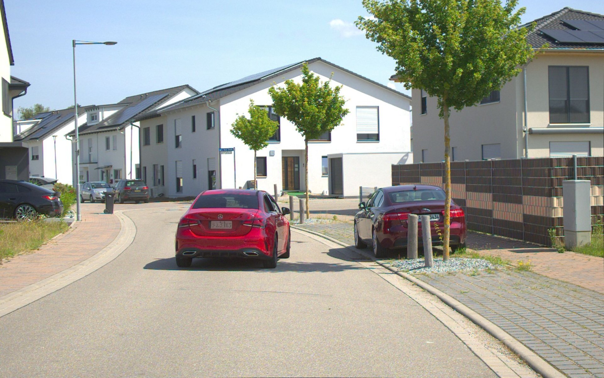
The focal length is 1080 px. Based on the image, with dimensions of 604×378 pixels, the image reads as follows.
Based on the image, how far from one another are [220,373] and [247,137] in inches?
2209

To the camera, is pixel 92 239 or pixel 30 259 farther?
pixel 92 239

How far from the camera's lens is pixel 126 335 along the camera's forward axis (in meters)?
10.7

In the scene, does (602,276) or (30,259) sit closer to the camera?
(602,276)

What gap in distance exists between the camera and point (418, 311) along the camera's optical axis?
13.0m

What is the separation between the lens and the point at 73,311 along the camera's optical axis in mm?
12671

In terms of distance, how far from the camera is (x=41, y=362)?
922cm

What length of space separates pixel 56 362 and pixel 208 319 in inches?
122

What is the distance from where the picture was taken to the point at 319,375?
339 inches

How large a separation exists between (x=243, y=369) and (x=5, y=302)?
17.7 feet

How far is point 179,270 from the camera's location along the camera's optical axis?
61.8 ft

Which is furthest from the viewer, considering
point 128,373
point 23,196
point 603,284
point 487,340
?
point 23,196

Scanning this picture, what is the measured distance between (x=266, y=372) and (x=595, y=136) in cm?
3271

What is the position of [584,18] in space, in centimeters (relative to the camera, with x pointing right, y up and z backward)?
(1145, 669, -4347)

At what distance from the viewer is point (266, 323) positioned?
11.7 metres

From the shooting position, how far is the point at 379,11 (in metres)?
19.4

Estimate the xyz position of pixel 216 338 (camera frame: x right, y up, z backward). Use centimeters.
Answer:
(-82, -150, -1065)

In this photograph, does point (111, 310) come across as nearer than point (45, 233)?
Yes

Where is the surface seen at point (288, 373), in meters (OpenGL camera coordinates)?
(-0.10, -1.52, -8.73)

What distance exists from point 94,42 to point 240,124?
85.1 feet

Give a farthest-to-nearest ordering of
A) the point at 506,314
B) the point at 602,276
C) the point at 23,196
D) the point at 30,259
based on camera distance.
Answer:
1. the point at 23,196
2. the point at 30,259
3. the point at 602,276
4. the point at 506,314

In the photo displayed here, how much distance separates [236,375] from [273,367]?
17.3 inches

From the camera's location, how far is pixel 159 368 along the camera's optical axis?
886 centimetres
